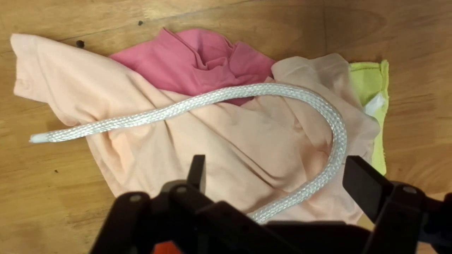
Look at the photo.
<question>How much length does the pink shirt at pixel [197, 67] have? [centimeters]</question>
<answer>Around 17 cm long.</answer>
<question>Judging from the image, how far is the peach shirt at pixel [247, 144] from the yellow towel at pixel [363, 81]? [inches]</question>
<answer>Around 7 in.</answer>
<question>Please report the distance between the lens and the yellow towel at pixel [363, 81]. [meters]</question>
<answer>Approximately 0.32 m.</answer>
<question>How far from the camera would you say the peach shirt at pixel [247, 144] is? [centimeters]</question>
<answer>Approximately 28 cm.</answer>
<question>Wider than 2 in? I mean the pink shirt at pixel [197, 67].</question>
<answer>Yes.</answer>
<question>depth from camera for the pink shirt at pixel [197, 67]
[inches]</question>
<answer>It's about 11 in away.</answer>
